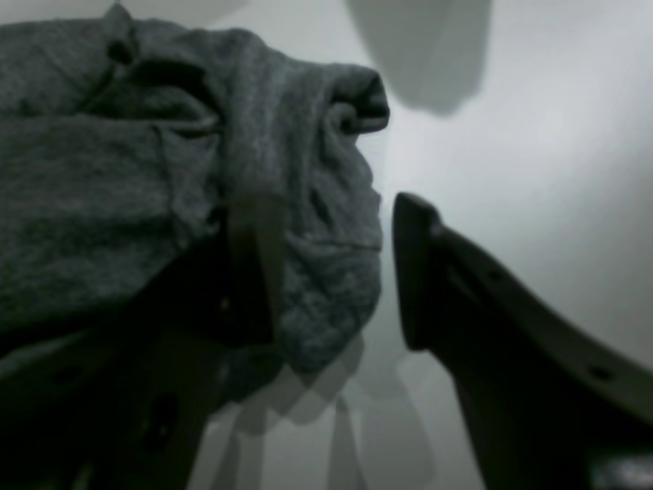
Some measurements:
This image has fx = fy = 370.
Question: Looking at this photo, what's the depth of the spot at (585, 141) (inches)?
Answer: around 8.4in

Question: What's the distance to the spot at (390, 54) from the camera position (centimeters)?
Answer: around 23.4cm

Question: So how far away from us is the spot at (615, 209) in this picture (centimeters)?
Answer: around 19.8cm

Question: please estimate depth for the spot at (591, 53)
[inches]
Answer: around 9.2in

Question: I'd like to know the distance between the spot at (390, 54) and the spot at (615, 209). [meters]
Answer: around 0.159m

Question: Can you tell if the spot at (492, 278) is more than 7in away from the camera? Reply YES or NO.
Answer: NO

